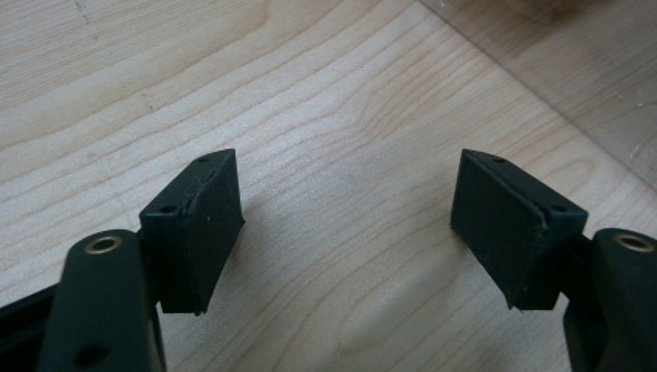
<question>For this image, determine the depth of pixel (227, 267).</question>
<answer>9.7 cm</answer>
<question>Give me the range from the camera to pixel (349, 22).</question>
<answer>14.2 cm</answer>
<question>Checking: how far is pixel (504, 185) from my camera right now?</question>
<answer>7.3 cm</answer>
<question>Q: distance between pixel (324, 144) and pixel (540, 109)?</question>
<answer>8.2 cm</answer>
